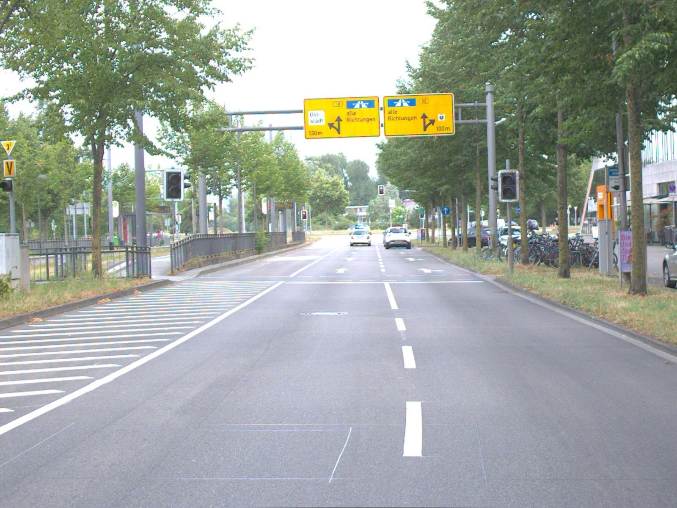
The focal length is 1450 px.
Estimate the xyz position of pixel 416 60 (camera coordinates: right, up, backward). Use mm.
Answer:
(3685, 9008, -67817)

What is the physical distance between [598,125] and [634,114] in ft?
14.2

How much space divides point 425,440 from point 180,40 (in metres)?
28.5

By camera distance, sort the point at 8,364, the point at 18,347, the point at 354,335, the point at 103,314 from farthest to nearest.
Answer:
the point at 103,314 > the point at 354,335 > the point at 18,347 > the point at 8,364

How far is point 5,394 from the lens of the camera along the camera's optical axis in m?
13.3

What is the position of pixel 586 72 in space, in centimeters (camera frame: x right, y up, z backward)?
(501, 364, -2922)

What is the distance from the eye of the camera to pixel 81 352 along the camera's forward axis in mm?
17750

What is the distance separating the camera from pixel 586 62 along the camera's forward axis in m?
29.9

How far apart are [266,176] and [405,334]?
5657cm

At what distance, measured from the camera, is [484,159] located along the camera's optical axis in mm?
66979

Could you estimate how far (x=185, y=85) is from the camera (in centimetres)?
3451

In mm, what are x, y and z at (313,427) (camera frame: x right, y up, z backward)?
(-186, -1304, -10972)

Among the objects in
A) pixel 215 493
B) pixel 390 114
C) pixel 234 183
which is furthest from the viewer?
pixel 234 183

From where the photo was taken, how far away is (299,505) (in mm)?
7921

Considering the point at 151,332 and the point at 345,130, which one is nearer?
the point at 151,332

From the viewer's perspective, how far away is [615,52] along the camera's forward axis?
94.8 ft

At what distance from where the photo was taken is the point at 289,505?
7.96 meters

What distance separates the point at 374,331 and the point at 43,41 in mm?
12344

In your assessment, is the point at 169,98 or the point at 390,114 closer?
the point at 169,98

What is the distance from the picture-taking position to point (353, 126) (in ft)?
202

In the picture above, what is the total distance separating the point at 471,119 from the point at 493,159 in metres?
2.16

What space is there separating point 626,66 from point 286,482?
74.4 ft

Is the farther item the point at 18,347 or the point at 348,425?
the point at 18,347
